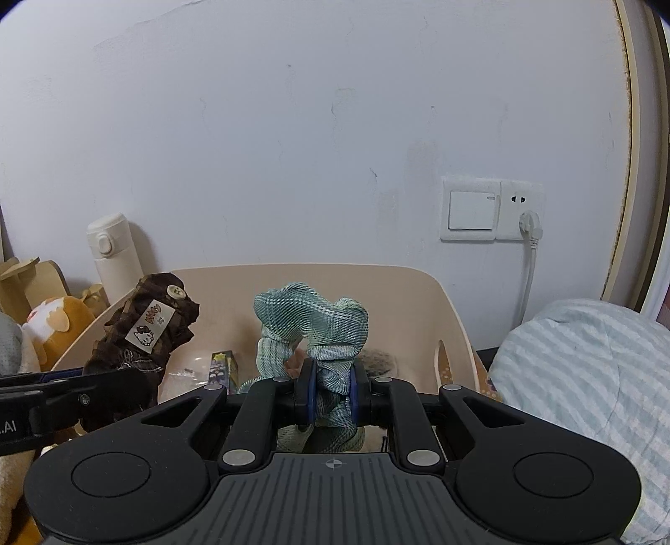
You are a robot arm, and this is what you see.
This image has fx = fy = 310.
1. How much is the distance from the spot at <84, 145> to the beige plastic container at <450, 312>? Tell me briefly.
Estimated: 0.513 metres.
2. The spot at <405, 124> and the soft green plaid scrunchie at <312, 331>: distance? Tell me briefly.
About 0.317 metres apart.
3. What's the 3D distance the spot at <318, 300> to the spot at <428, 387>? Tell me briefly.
0.176 metres
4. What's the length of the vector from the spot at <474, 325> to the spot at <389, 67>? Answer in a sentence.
My estimate is 0.406 metres.
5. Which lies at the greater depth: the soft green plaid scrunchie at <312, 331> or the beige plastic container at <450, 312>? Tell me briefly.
The beige plastic container, I'd say.
